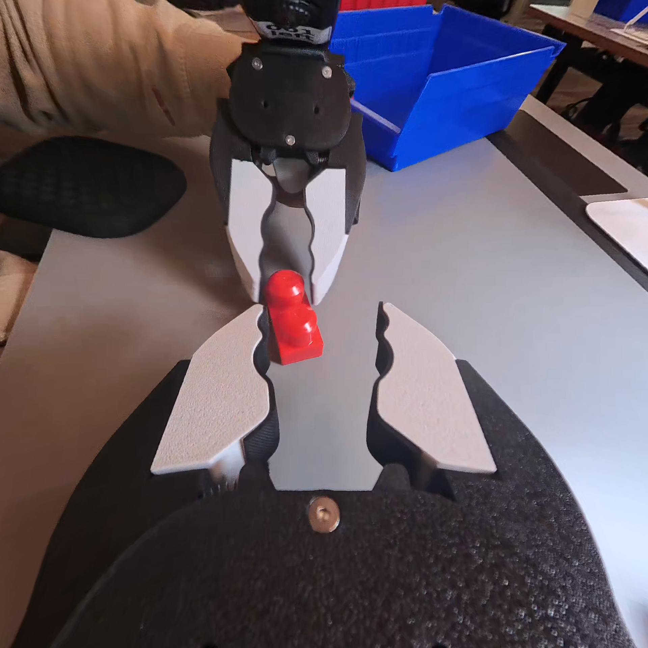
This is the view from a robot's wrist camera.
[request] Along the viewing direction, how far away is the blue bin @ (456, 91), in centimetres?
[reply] 29.8
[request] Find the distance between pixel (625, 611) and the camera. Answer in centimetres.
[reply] 14.4
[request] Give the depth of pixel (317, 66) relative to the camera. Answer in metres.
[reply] 0.160
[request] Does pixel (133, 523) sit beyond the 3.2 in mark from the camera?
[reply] no
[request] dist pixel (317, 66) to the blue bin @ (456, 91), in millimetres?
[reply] 228
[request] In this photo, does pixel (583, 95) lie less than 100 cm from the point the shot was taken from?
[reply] no
